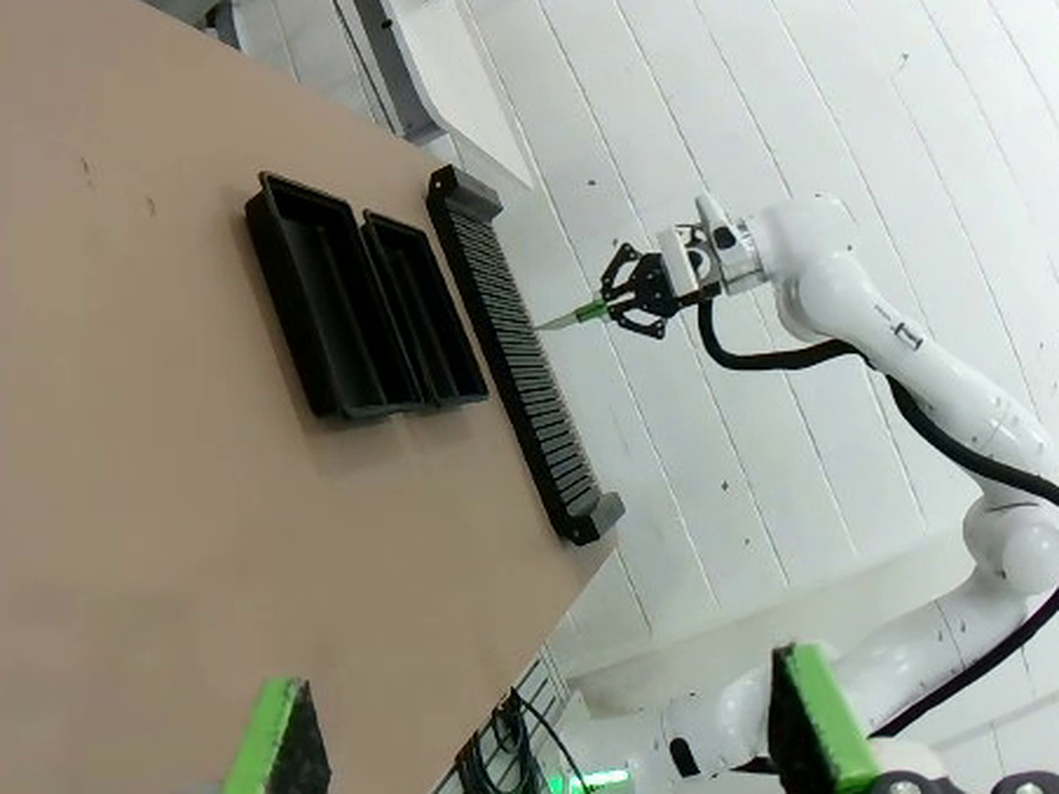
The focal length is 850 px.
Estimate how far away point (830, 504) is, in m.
2.04
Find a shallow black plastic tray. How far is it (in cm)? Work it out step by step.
Location: (418, 293)
Endpoints: (387, 218), (460, 401)
Size in pixels = √((460 - 387)² + (401 - 218)²) = 197 px
Actual size ≈ 18.5 cm
Distance = focal length × actual size / size in pixels = 850 × 18.5 / 197 = 79.8 cm
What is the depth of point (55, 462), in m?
0.33
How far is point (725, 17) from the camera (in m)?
2.07
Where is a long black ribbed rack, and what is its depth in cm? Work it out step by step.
Location: (465, 207)
Endpoints: (445, 167), (596, 537)
Size in pixels = √((596 - 445)² + (537 - 167)²) = 400 px
Actual size ≈ 47.6 cm
Distance = focal length × actual size / size in pixels = 850 × 47.6 / 400 = 101.2 cm
